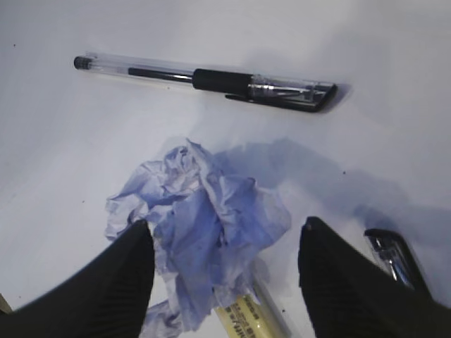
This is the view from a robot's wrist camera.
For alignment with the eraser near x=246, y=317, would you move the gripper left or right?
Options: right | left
right
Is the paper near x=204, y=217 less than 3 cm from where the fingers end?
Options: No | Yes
Yes
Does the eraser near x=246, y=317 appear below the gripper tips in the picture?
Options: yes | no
yes
